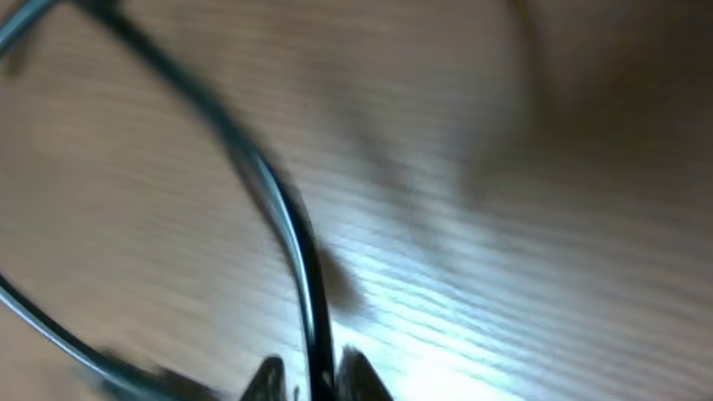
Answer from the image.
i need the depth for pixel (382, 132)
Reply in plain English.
Pixel (382, 132) sits 14.4 centimeters from the camera.
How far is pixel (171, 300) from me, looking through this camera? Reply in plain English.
The distance between the lens and pixel (171, 300) is 17.8 centimeters.
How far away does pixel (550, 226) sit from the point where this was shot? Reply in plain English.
The z-distance from the camera to pixel (550, 226) is 13.4 centimeters.
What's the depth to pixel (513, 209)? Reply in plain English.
The distance from the camera to pixel (513, 209) is 13.6 centimeters.
